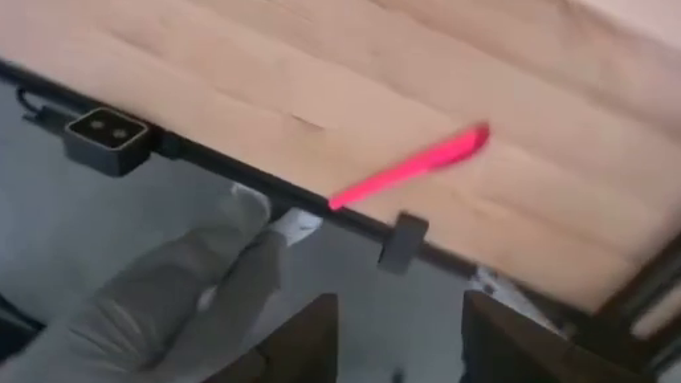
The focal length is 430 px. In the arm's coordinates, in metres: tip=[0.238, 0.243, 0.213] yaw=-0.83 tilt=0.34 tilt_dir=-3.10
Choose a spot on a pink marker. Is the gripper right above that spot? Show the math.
Pink marker: at (452, 151)
Spot straight below the gripper: (452, 76)
Gap right in the picture ≈ 0.007 m
Gap up in the picture ≈ -0.052 m
Picture right, in the arm's axes = (cos(yaw), sin(yaw)) = (cos(-0.83), sin(-0.83)) = (0.675, -0.738)
Picture up, in the arm's axes = (-sin(yaw), cos(yaw)) = (0.738, 0.675)
Move = gap right × picture right + gap up × picture up = 0.007 × (0.675, -0.738) + (-0.052) × (0.738, 0.675) = (-0.034, -0.040) m
Target = tip + move = (0.238, 0.243) + (-0.034, -0.040) = (0.204, 0.203) m
Distance to move = √((-0.034)² + (-0.040)²) = 0.052 m
Lined up (within 0.02 m)? 0.052 ≥ 0.02, so no
